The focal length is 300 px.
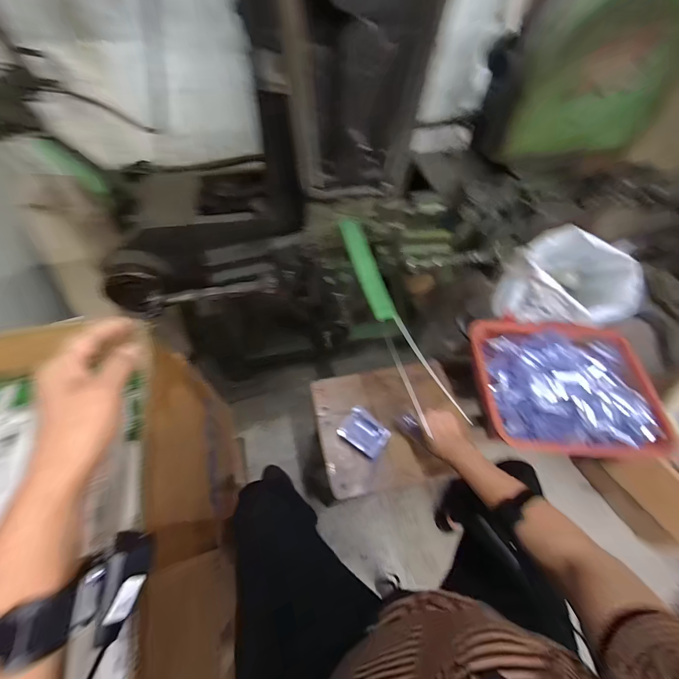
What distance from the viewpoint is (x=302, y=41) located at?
1.201 ft

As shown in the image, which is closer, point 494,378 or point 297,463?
point 494,378

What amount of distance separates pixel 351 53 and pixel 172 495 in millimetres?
629

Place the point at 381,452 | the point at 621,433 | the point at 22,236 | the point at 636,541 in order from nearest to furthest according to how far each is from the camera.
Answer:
the point at 381,452 < the point at 621,433 < the point at 22,236 < the point at 636,541

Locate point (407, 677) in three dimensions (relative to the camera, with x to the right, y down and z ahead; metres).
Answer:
(0.062, 0.310, 0.277)

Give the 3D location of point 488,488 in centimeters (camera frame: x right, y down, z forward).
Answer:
(22.6, 22.6, 45.8)

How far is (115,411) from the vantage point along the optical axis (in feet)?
0.740

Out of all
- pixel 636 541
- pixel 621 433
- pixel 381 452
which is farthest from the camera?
pixel 636 541

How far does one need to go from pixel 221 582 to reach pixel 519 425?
79.3 centimetres

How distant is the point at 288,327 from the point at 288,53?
1099 mm

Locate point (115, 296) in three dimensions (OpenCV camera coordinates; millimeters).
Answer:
(-476, -92, 643)

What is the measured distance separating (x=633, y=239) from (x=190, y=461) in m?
2.437

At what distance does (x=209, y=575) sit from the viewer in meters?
0.494

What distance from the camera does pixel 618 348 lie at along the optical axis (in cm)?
89.9

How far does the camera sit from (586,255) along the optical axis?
985 millimetres

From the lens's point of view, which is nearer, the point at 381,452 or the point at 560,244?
the point at 381,452

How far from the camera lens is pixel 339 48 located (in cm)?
37.9

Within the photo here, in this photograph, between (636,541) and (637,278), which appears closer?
(637,278)

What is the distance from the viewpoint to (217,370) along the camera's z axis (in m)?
1.146

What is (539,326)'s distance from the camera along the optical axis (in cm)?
96.3

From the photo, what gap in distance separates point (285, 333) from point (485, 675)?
1.278m

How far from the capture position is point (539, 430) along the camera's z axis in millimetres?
830

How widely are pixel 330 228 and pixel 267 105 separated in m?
0.225
